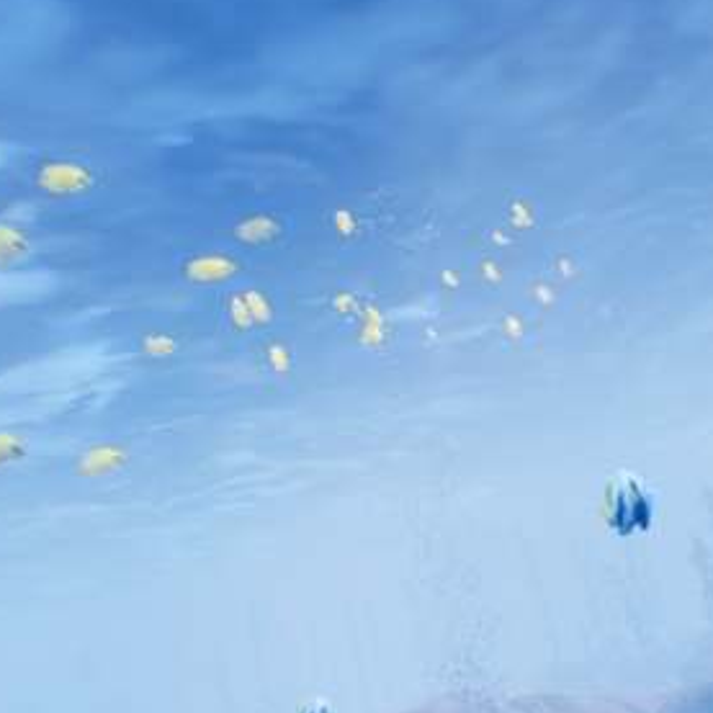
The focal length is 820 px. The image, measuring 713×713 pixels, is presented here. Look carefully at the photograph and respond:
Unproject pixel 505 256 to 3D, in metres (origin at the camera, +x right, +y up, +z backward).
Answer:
(3.82, 2.49, -20.44)

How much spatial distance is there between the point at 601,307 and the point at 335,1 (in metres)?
16.6

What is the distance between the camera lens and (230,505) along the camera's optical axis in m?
42.7

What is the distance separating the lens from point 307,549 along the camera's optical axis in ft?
219

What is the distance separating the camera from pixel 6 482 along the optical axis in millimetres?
30087

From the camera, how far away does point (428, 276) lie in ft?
67.9

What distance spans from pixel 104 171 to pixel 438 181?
6.14m

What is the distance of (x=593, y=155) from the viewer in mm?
16584

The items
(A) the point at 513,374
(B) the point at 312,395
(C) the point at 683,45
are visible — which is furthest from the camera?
(A) the point at 513,374

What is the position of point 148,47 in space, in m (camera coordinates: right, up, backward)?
(-2.71, 4.12, -11.74)

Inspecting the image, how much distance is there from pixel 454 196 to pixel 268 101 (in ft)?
17.0

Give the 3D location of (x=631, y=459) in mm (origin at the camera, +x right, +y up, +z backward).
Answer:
(21291, -7934, -60717)

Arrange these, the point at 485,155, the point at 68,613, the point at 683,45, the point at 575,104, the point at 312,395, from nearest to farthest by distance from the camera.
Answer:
the point at 683,45, the point at 575,104, the point at 485,155, the point at 312,395, the point at 68,613

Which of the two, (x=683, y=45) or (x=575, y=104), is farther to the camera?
(x=575, y=104)

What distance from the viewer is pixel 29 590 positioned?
178 feet

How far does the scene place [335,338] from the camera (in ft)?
76.9

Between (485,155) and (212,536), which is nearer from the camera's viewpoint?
(485,155)

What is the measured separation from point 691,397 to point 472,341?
22367 mm

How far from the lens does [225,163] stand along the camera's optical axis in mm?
14570

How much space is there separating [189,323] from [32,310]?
3.52 m

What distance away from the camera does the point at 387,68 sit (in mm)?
12953

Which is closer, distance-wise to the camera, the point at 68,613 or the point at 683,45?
the point at 683,45

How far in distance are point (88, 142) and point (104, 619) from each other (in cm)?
7595
